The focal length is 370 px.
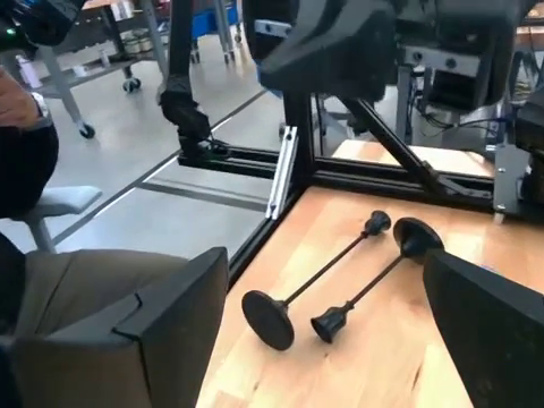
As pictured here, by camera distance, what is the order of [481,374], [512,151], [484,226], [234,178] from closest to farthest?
[481,374] < [484,226] < [512,151] < [234,178]

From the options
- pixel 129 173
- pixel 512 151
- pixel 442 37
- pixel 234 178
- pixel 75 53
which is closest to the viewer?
pixel 442 37

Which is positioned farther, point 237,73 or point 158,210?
point 237,73

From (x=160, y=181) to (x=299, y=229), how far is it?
6.656 ft

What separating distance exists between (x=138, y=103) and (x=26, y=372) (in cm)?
413.0

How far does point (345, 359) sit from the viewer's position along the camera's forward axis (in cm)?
36.0

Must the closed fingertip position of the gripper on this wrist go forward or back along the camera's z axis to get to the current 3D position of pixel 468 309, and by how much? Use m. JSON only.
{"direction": "back", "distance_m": 0.028}

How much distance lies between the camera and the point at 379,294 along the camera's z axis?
419 millimetres

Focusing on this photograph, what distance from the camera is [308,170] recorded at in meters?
0.619

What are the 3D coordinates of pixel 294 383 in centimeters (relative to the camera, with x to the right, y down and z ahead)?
(2.1, 17.0, 34.8)

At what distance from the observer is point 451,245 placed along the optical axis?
467 mm

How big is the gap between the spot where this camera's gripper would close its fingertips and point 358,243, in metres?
0.393

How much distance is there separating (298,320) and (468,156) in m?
0.438

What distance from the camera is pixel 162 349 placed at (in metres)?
0.067

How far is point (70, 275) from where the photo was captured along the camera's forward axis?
766 millimetres

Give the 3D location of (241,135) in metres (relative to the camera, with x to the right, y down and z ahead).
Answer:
(-0.227, -0.530, 2.863)

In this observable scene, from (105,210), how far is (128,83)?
92.50 inches

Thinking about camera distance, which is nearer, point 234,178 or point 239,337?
point 239,337

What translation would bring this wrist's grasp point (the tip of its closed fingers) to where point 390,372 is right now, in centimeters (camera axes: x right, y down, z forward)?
(9.5, 14.2, 23.3)

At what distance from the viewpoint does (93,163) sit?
2.771 metres

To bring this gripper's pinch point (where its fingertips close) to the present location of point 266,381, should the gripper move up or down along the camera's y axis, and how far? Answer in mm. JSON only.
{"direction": "down", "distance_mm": 152}

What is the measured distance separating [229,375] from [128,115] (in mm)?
3598

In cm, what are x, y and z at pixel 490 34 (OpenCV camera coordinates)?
(11.4, -8.9, 18.3)

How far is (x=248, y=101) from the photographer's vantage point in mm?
3478

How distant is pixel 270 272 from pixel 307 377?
0.153 metres

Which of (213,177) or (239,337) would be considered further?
(213,177)

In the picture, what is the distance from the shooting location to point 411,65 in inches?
8.27
